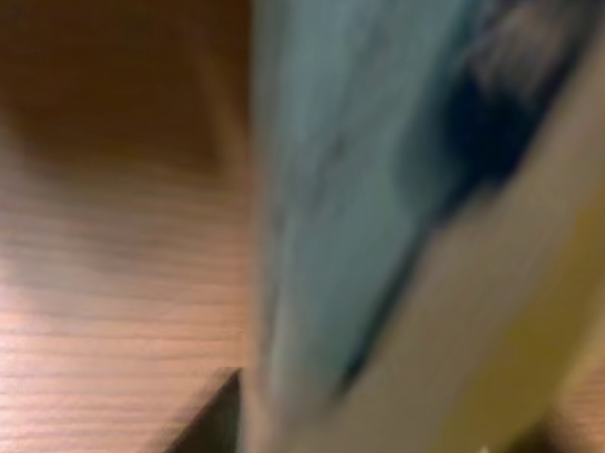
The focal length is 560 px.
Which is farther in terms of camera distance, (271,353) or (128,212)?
(271,353)

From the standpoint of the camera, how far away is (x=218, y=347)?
14.6 centimetres

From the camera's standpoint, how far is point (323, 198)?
0.138 m

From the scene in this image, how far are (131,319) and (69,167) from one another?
3.8cm

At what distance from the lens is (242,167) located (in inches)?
5.11

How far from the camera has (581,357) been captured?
0.808 ft

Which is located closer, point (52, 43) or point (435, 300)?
point (52, 43)

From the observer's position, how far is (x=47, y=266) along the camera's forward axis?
0.386ft

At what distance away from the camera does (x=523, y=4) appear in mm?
144

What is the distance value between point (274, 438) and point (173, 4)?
11.5 centimetres

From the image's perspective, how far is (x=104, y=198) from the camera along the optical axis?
0.118m

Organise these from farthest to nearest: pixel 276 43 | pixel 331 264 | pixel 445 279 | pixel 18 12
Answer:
pixel 445 279 > pixel 331 264 > pixel 276 43 > pixel 18 12

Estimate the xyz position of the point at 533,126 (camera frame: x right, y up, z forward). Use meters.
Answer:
(0.071, 0.031, 0.166)

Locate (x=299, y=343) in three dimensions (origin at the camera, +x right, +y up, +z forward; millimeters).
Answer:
(-1, -32, 153)

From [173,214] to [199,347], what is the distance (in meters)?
0.037

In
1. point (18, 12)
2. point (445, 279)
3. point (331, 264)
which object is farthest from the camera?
point (445, 279)

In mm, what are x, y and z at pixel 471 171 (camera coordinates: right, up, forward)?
(50, 16, 160)

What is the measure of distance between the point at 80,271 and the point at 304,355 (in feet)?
0.209

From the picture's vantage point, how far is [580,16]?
157 mm

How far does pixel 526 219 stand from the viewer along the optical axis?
182mm

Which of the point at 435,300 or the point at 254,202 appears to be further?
the point at 435,300

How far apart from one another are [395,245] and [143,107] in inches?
3.04

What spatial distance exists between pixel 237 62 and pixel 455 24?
0.187 feet
